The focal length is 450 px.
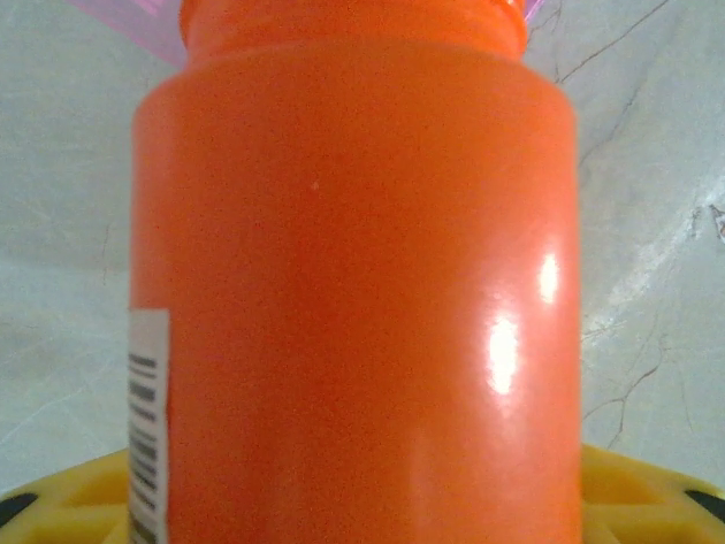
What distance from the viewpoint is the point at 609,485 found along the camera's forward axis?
0.218ft

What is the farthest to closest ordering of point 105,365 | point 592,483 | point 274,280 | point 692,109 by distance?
point 105,365 → point 692,109 → point 592,483 → point 274,280

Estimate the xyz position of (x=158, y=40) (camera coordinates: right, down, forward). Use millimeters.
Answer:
(-50, -56, 109)

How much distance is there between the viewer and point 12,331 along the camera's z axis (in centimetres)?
13.3

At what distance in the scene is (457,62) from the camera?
0.152ft

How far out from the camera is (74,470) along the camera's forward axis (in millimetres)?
67

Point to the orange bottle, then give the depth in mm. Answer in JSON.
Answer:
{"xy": [363, 284], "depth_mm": 44}

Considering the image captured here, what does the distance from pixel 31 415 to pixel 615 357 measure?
0.173m

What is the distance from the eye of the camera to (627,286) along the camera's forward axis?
0.112 metres

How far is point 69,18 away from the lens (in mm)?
109

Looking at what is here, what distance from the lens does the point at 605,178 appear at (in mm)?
106

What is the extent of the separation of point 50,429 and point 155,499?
121mm

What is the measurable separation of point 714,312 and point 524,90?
0.318 ft

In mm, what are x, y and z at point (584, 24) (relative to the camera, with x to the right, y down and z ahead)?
(49, -54, 99)

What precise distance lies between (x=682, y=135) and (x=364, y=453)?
0.105m

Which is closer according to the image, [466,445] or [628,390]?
[466,445]

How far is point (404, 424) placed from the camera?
0.044 metres

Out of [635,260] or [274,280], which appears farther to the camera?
[635,260]
